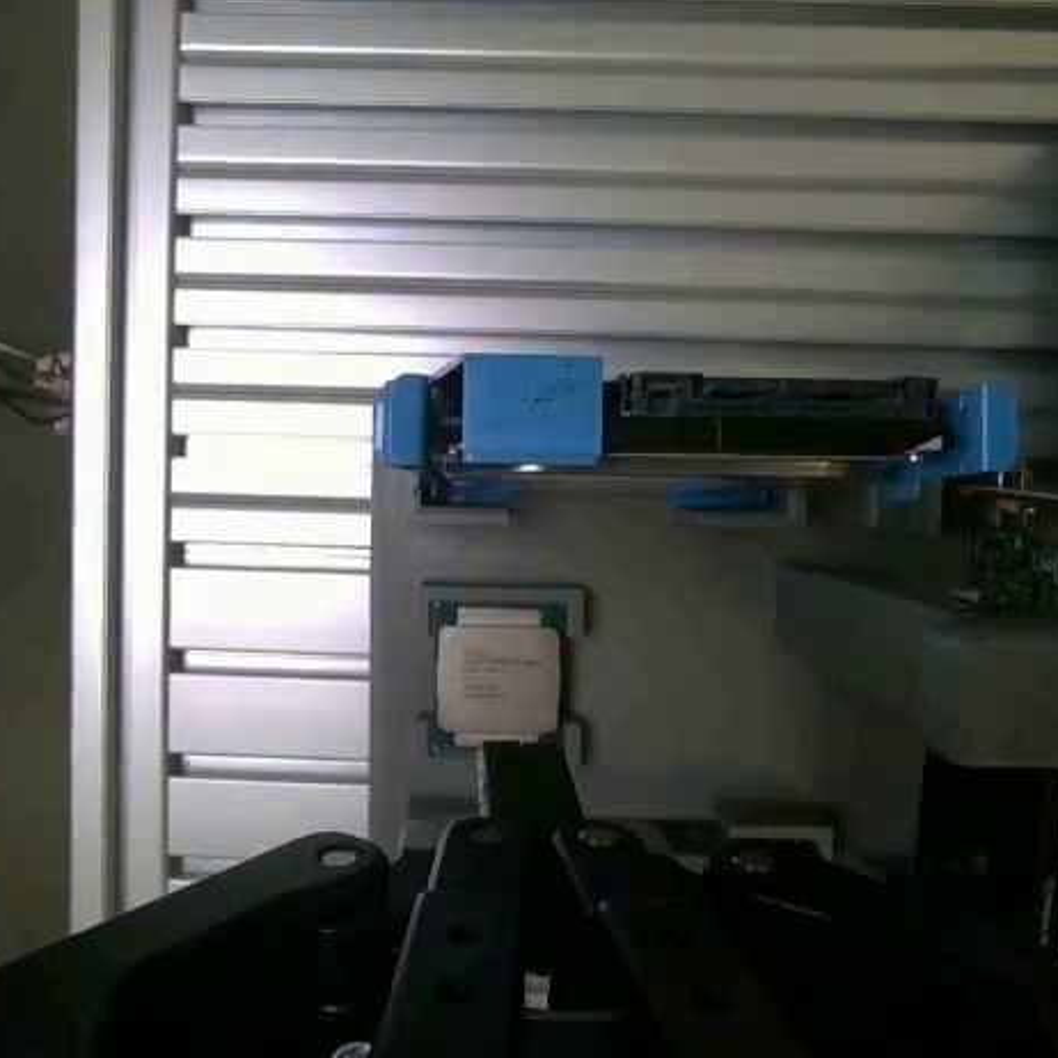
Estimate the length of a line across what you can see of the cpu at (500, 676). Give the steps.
Actual size ≈ 4.4 cm
Edge pixels: (436, 676), (562, 676)
Apparent size = 562 - 436 = 126 px
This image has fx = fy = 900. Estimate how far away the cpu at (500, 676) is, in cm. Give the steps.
Distance from the camera = focal length × actual size / apparent size = 900 × 4.4 / 126 = 31.4 cm
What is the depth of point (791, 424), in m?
0.171
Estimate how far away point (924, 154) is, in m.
0.319
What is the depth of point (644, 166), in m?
0.322
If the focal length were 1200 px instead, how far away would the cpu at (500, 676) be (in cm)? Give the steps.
Distance from the camera = focal length × actual size / apparent size = 1200 × 4.4 / 126 = 41.9 cm
